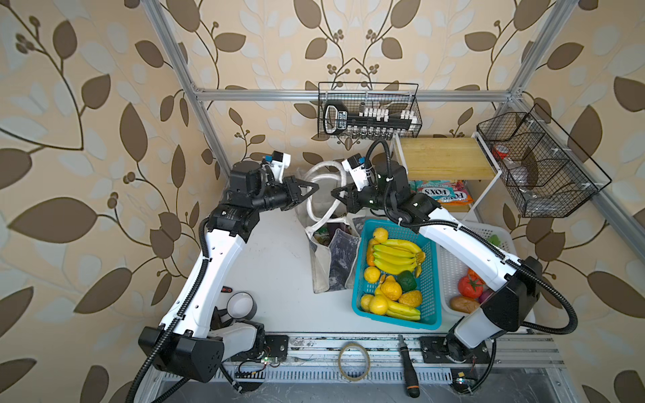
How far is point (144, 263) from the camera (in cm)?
72.3
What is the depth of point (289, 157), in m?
0.635
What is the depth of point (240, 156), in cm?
119.5
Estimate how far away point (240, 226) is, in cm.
47.6
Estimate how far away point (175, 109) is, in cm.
85.5
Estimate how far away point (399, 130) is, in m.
0.875
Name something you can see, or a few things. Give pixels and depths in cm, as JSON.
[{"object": "small yellow lemon", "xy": [372, 274], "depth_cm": 85.6}, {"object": "black socket tool set", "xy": [372, 123], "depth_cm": 84.9}, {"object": "green bell pepper", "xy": [406, 278], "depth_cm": 83.3}]
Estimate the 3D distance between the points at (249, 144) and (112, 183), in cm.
58.3
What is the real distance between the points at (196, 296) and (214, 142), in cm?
85.5
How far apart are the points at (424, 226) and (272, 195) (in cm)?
34.4
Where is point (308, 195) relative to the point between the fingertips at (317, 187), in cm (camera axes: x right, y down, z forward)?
-2.3, 2.3, -3.3
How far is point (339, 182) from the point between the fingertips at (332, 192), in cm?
5.2
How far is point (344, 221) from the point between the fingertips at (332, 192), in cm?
9.6
